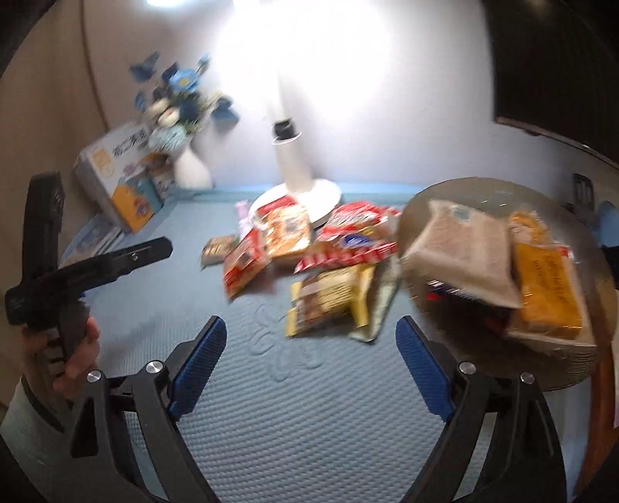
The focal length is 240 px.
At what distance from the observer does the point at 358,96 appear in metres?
0.32

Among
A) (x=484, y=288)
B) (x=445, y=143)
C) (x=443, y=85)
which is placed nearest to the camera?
(x=484, y=288)

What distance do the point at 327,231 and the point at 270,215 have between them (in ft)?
0.30

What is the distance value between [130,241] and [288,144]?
0.49 meters

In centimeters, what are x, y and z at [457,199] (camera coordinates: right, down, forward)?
(17.8, -6.7, 24.4)

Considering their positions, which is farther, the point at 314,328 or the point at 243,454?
the point at 314,328

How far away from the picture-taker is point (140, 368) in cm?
21.9

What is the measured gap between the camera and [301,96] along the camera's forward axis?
355 millimetres

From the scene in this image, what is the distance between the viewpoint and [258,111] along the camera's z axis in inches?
15.85

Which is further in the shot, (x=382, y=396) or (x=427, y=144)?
(x=427, y=144)

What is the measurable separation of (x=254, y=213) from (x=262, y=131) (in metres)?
0.19

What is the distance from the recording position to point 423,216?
0.773 ft

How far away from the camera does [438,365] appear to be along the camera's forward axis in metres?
0.07

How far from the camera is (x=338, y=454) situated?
135 mm

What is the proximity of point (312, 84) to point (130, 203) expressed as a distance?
542 millimetres

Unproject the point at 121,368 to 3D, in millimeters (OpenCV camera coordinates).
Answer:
(-254, 154, 219)

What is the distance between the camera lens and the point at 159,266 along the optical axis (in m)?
0.37
